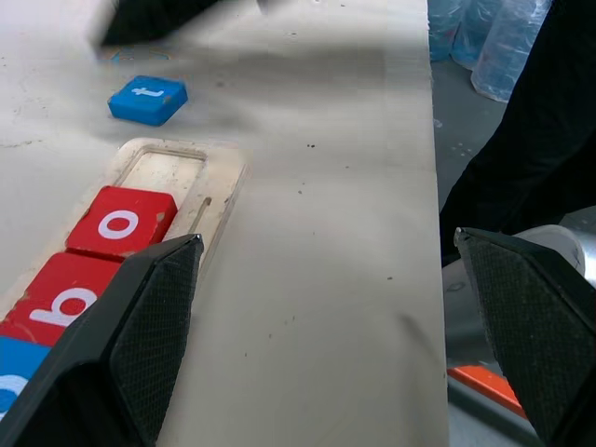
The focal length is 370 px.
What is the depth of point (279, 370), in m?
0.112
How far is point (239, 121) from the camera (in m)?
0.195
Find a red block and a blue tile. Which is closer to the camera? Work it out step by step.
Red block: at (125, 219), depth ~ 13.7 cm
Blue tile: at (147, 100), depth ~ 19.0 cm
Depths: 13.7 < 19.0
Answer: red block
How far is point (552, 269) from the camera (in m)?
0.071
